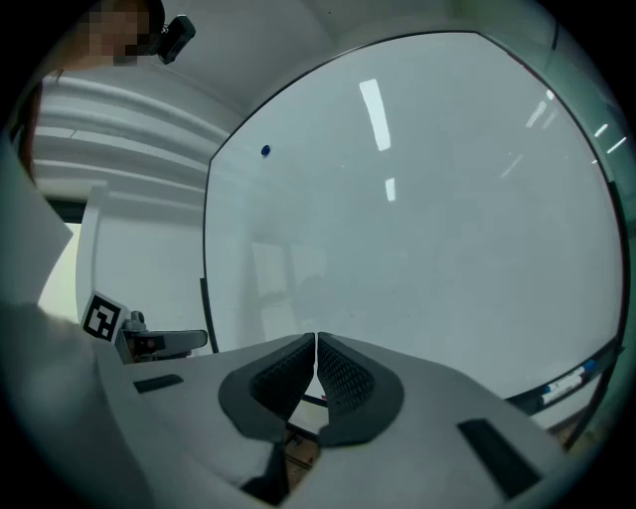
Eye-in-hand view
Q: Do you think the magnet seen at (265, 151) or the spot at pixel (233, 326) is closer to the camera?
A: The magnet seen at (265, 151).
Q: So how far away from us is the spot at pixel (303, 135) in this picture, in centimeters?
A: About 27.9 centimeters.
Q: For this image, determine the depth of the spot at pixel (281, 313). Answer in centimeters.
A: About 29.8 centimeters.
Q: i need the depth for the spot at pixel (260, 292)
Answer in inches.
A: About 13.1 inches.
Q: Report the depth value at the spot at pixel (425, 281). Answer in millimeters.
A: About 172 millimeters.
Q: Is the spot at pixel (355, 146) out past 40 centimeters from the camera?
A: Nope.
